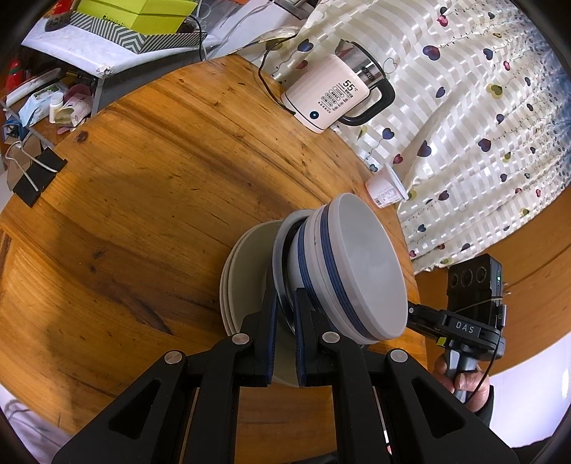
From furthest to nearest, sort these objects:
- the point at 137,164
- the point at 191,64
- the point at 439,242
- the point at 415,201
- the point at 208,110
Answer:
1. the point at 439,242
2. the point at 415,201
3. the point at 191,64
4. the point at 208,110
5. the point at 137,164

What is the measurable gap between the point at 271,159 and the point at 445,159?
0.681 m

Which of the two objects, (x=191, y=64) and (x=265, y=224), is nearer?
(x=265, y=224)

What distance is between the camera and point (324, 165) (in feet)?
1.410

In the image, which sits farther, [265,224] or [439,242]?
[439,242]

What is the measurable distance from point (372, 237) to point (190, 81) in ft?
1.097

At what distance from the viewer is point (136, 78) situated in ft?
0.653

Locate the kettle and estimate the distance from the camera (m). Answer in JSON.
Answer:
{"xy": [335, 96], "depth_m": 0.402}

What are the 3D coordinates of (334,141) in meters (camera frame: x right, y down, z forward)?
(0.146, -0.281, 0.577)

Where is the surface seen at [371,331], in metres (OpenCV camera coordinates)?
(0.053, 0.056, 0.117)

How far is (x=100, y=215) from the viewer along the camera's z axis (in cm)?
11.9

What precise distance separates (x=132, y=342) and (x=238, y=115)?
32.0 cm

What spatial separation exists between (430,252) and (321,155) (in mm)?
957

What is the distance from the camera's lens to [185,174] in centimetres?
18.9

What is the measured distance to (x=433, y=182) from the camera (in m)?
0.718

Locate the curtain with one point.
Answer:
(481, 125)

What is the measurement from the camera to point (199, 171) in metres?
0.202

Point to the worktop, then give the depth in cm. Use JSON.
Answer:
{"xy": [149, 200], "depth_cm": 15.3}

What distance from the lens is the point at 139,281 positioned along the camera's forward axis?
12.5 cm

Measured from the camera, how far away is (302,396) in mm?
169

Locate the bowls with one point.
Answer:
(371, 264)
